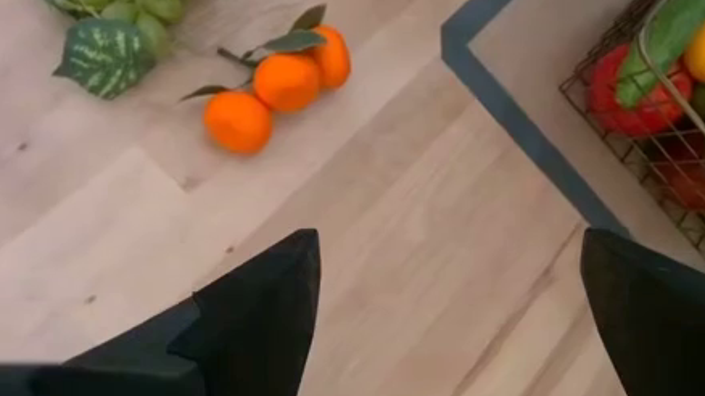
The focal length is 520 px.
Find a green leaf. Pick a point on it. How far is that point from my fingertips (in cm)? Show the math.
Where the fingertips would meet: pixel (450, 252), depth ~ 11.0 cm
Green leaf: pixel (105, 57), depth ~ 30.3 cm
Ahead = object depth - fingertip depth = 30.3 - 11.0 = 19.3 cm
Right of the fingertips ~ -18.3 cm
Down from the fingertips ~ -8.0 cm
Distance = sqrt(ahead**2 + right**2 + down**2) = sqrt(19.3**2 + (-18.3)**2 + (-8.0)**2) = 27.8 cm
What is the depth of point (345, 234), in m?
0.374
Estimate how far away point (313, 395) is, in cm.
34.8
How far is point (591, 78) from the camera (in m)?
0.474
